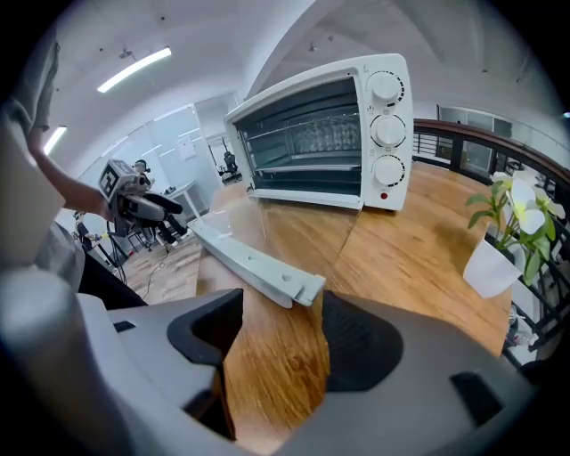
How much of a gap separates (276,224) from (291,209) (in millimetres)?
66

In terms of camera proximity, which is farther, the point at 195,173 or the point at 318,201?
the point at 195,173

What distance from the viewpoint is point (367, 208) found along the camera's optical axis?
0.268 meters

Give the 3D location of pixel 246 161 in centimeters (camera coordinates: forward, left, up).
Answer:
(38.5, 12.2, 19.7)

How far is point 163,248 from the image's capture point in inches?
76.20

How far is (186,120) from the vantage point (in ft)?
6.693

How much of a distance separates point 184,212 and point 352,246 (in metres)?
3.581

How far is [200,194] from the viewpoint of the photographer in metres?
2.831

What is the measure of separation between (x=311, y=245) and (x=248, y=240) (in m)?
0.127

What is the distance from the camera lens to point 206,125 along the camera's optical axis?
298.4 centimetres

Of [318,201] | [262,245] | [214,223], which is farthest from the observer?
[214,223]

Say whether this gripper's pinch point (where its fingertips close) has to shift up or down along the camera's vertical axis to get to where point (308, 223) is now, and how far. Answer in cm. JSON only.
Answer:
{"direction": "up", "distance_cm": 5.7}

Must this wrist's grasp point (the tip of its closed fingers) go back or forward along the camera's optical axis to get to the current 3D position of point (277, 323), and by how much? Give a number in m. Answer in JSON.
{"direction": "forward", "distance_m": 0.026}

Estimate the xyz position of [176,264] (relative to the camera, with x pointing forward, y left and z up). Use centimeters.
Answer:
(148.2, 146.5, -53.6)

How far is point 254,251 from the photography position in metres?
0.167

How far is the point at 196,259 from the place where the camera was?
149.9 cm

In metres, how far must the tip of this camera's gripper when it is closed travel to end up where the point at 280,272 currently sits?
0.025

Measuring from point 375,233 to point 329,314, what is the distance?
0.184m

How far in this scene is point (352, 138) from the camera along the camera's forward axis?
0.369 metres

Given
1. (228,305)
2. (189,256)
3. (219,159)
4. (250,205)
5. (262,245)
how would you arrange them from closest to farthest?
(228,305), (262,245), (250,205), (189,256), (219,159)

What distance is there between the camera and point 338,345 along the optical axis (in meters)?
0.064

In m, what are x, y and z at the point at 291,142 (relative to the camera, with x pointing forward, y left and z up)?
(0.501, -0.025, 0.343)

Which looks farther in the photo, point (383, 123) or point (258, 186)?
point (258, 186)

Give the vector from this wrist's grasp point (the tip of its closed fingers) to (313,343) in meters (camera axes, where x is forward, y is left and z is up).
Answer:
(0.002, -0.036, -0.066)

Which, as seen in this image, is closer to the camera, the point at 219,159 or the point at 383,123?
the point at 383,123

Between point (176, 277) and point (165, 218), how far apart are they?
5.338 feet

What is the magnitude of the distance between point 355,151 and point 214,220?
0.507m
